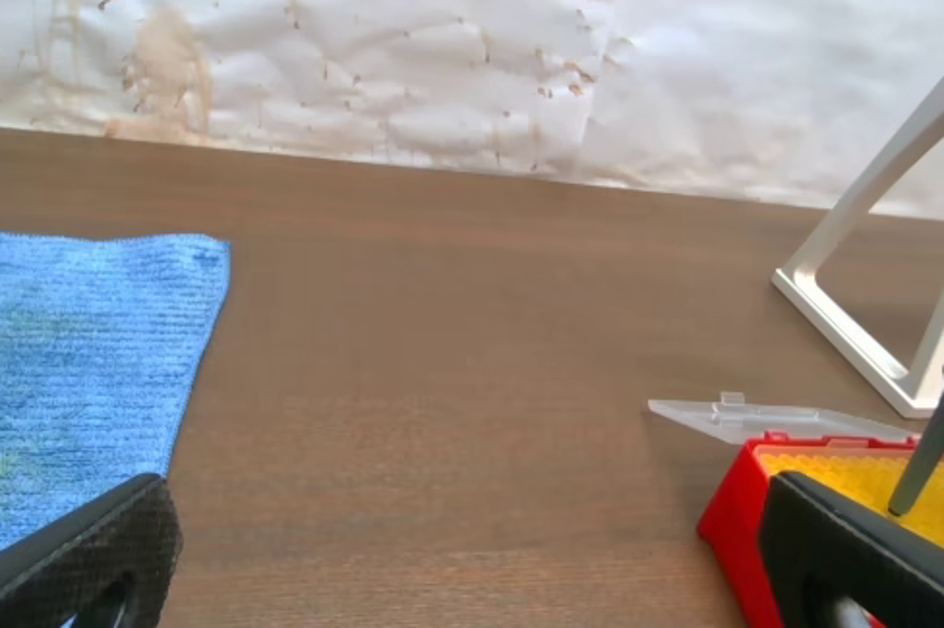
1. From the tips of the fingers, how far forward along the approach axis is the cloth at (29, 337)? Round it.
about 20 cm
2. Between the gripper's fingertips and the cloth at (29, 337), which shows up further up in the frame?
the cloth at (29, 337)
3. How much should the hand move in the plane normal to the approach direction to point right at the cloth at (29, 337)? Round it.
24 cm to the left; 10 cm down
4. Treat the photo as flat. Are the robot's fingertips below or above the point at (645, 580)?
above
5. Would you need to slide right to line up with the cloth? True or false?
false
